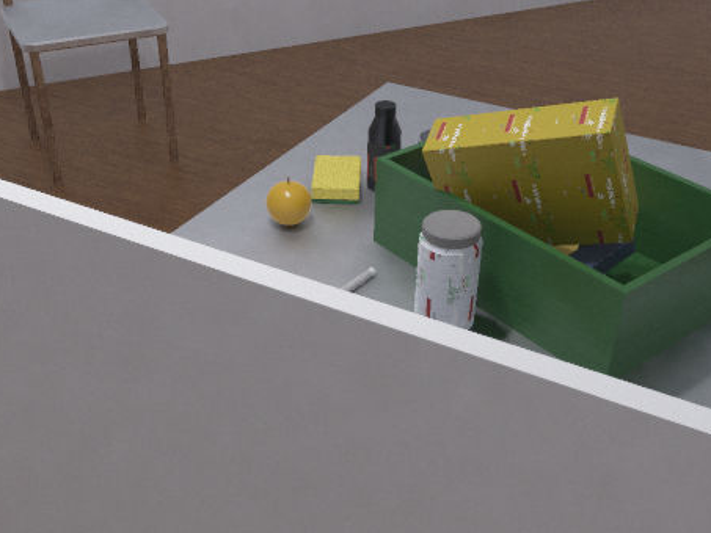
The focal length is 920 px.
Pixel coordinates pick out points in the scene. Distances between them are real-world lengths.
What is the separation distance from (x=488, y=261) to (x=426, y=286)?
0.291 feet

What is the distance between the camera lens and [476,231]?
98.0 centimetres

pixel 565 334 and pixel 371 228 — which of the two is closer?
pixel 565 334

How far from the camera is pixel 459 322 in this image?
1.025 metres

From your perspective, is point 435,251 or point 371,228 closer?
point 435,251

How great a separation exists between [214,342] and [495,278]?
1.627 ft

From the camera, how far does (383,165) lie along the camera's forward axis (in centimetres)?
114.6

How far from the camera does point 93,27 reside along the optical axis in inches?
109.10

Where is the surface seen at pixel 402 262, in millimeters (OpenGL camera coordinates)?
(60, 5, -1173)

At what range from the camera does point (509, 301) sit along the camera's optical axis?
1.044 meters

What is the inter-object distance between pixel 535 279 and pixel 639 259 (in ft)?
0.823

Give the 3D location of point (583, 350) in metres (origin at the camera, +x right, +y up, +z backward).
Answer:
(0.242, -0.089, -0.977)

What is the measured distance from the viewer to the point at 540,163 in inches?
39.74

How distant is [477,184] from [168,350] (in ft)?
1.671

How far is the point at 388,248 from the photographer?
1196 mm

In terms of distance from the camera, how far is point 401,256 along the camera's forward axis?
118.0cm
